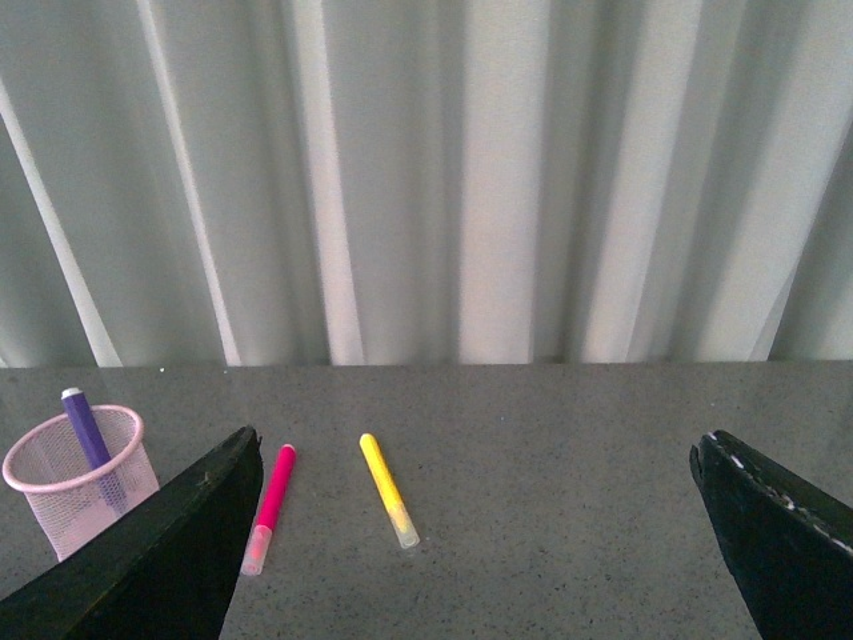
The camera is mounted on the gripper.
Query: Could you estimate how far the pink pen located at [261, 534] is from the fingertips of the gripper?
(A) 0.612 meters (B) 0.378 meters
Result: B
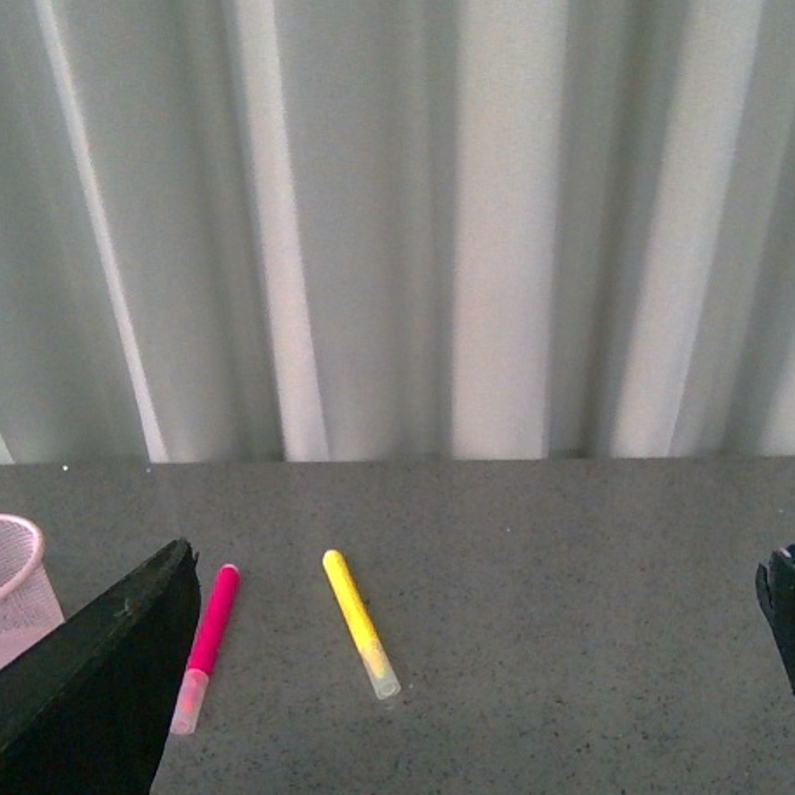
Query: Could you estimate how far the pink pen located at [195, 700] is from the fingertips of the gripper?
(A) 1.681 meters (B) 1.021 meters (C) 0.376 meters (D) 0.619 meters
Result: C
